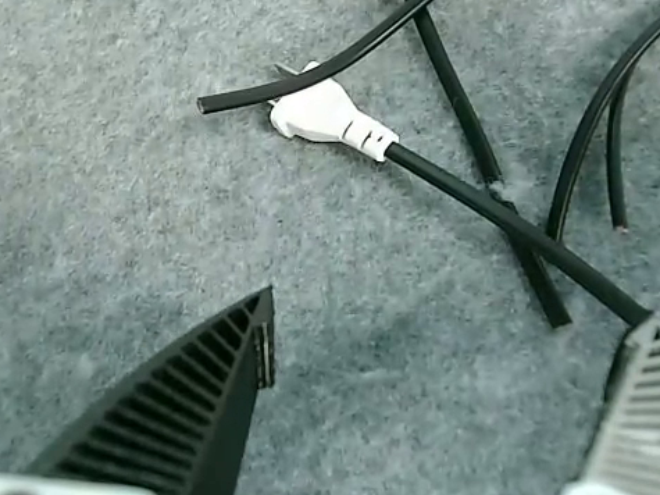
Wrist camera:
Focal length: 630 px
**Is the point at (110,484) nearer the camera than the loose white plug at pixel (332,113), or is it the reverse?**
the point at (110,484)

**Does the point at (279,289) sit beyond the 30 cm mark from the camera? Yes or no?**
no

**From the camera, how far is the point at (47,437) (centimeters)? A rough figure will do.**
18 cm

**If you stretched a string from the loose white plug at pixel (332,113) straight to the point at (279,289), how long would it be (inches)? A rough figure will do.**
2 in

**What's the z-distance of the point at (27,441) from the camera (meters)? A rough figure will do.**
0.19 m

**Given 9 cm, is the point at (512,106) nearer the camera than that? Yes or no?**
no

